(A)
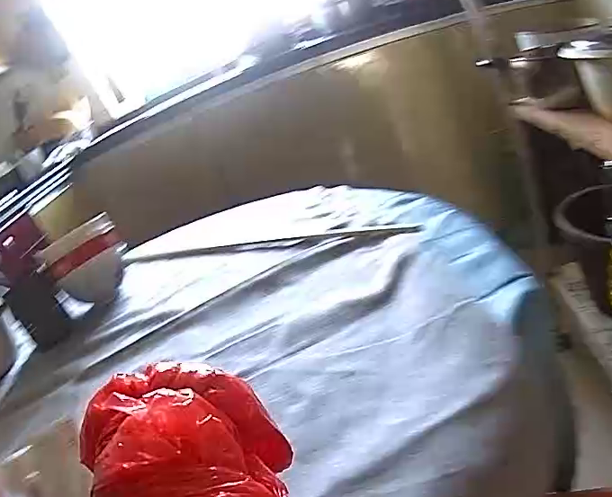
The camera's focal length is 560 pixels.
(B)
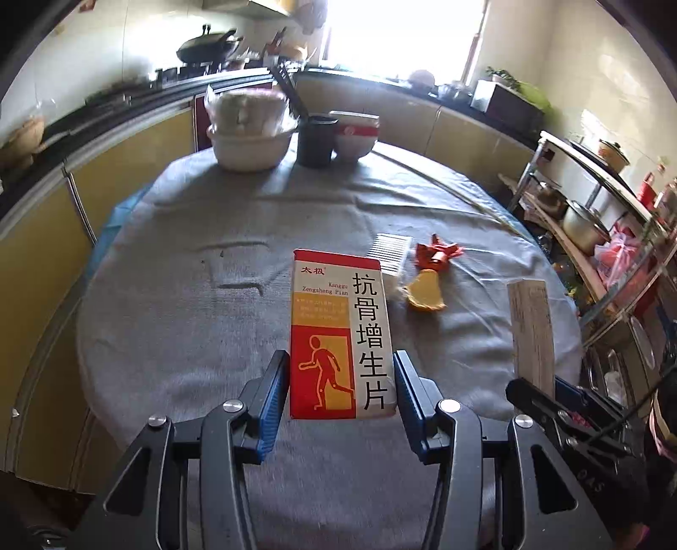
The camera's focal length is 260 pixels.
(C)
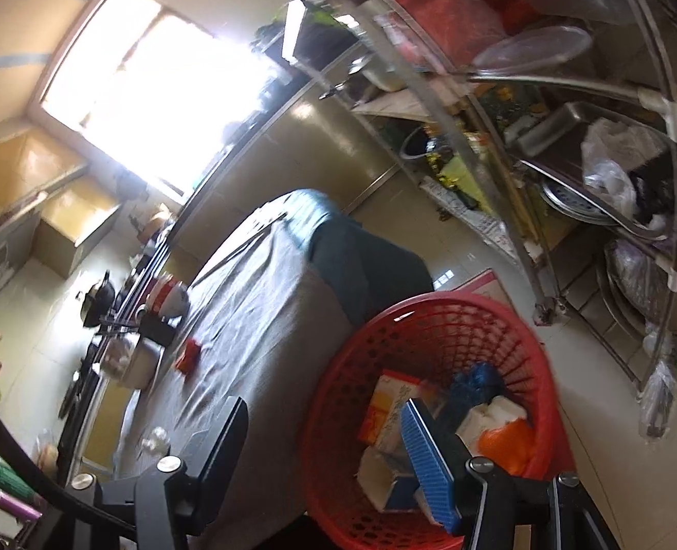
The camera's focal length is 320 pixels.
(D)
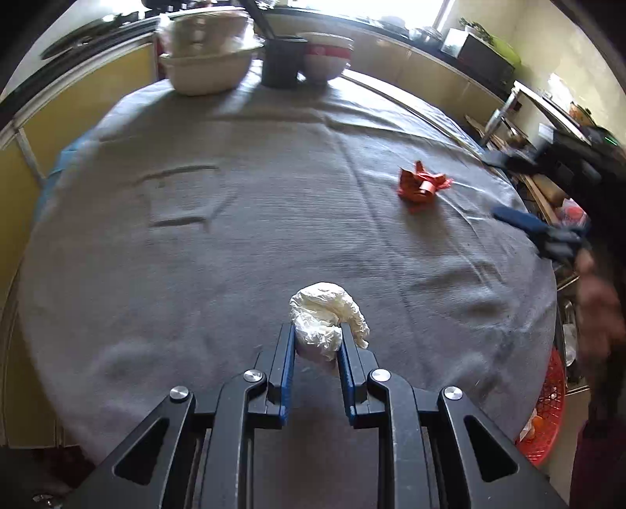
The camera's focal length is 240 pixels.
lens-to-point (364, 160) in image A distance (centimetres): 169.9
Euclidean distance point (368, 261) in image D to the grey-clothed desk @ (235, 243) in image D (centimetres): 11.0
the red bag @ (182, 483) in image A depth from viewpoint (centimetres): 10.5
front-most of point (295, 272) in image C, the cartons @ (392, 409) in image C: cartons @ (392, 409) in image C
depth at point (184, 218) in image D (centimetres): 18.2
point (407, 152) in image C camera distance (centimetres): 98.4
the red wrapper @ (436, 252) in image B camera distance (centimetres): 33.5
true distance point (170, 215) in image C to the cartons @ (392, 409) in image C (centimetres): 224.4
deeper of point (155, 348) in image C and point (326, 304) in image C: point (155, 348) in image C
